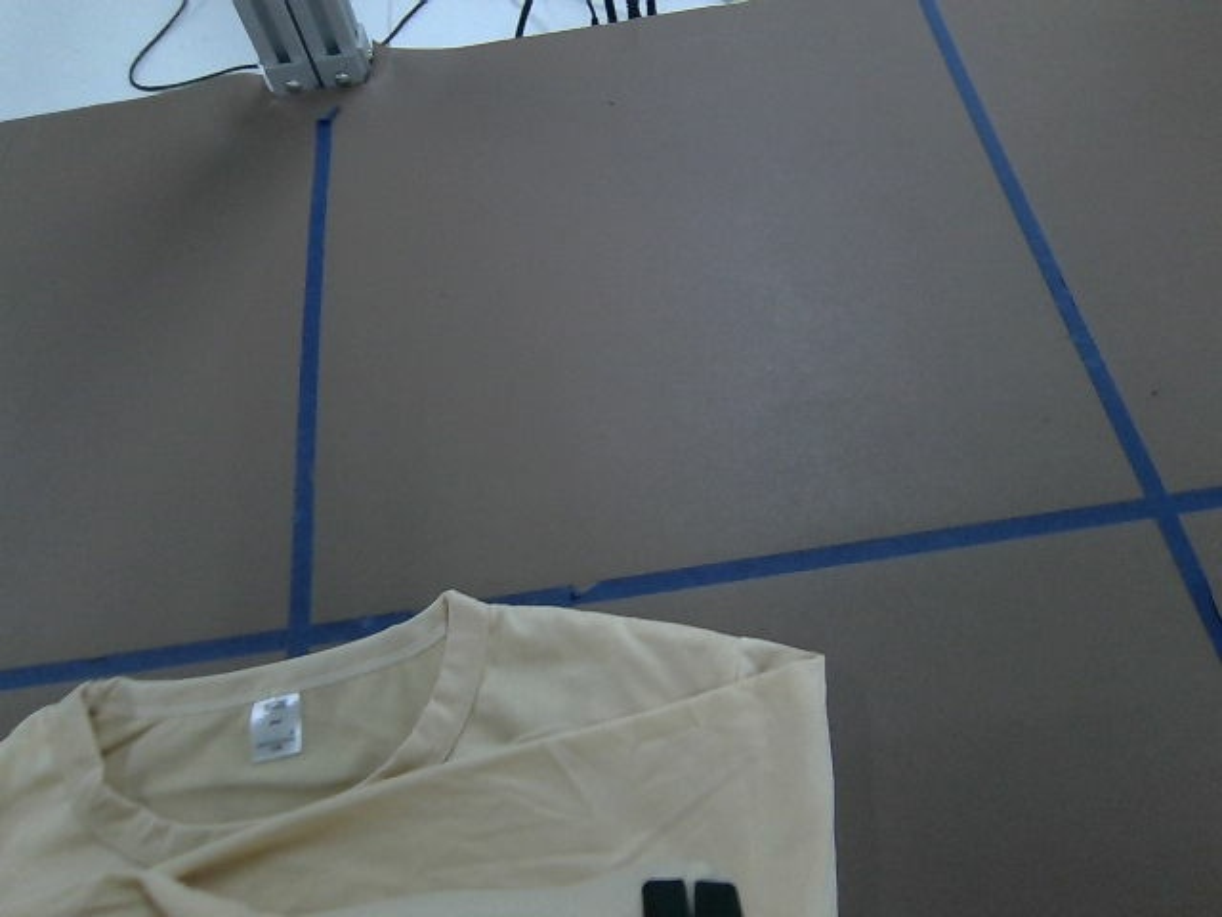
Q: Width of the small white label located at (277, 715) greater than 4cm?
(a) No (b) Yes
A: a
